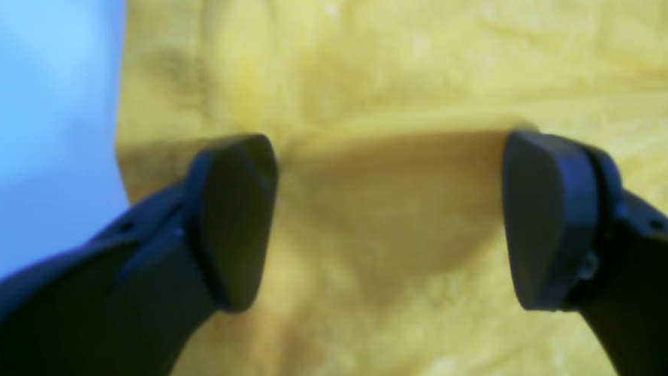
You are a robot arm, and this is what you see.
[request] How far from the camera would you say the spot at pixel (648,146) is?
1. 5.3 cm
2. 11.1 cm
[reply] 2
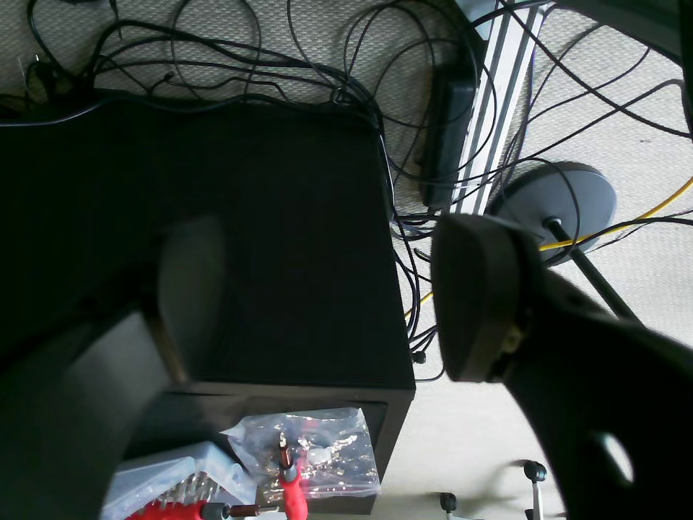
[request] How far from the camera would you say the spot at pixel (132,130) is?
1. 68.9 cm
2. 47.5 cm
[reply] 2
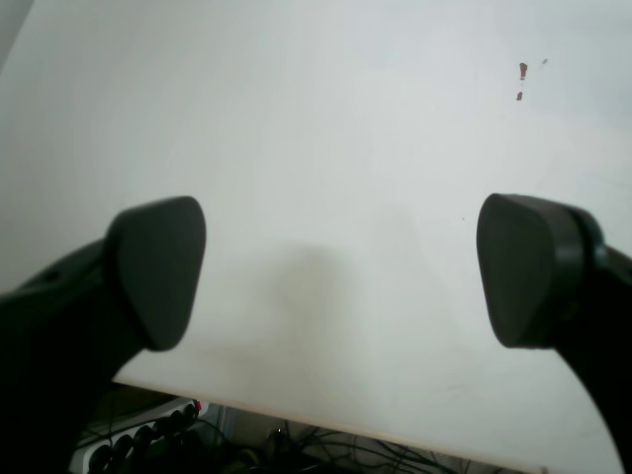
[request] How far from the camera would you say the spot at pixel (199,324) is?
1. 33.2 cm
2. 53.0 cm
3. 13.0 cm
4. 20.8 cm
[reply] 4
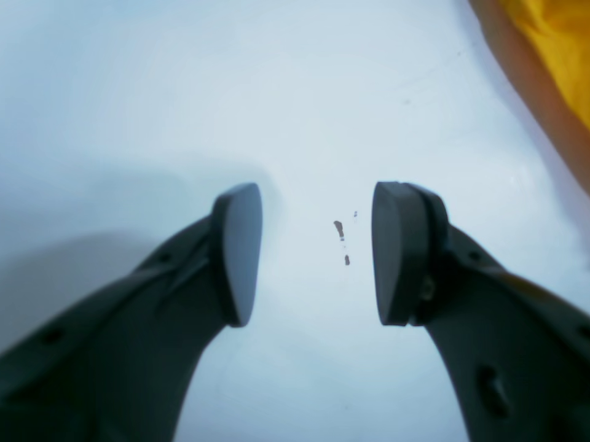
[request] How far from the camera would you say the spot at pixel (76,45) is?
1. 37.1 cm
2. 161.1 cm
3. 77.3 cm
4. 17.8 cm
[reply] 4
